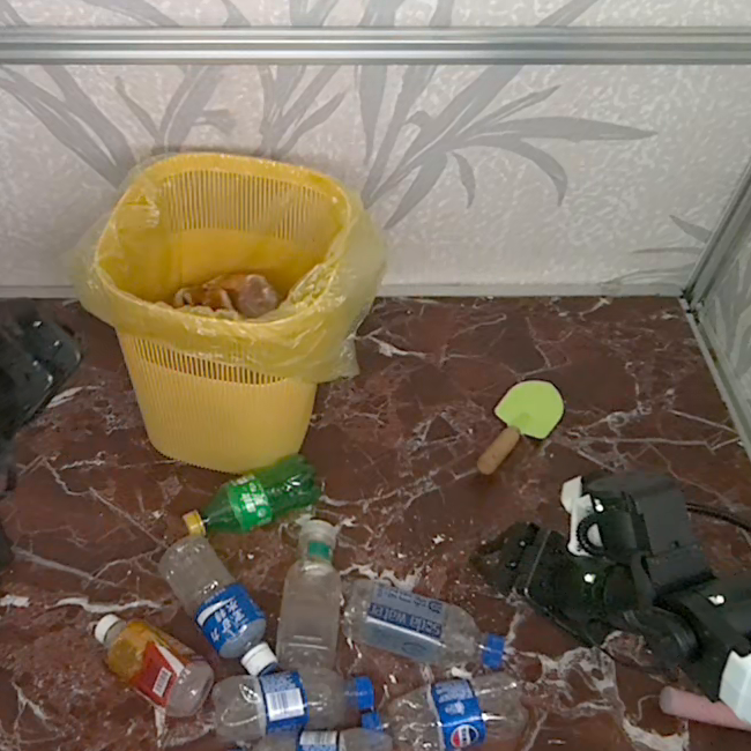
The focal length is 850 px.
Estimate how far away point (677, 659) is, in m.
0.580
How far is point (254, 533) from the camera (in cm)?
97.7
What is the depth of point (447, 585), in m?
0.955
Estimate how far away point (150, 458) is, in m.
1.060
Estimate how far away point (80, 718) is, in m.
0.856
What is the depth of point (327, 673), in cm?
85.2
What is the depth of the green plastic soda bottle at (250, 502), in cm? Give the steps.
Physical size ~ 16.9 cm
Opposite edges: (181, 527), (319, 476)
Size in the image = sqrt((319 - 181)**2 + (527 - 476)**2) = 147 px
Distance from the camera = focal length * physical size / size in the image = 850 * 16.9 / 147 = 97.7 cm
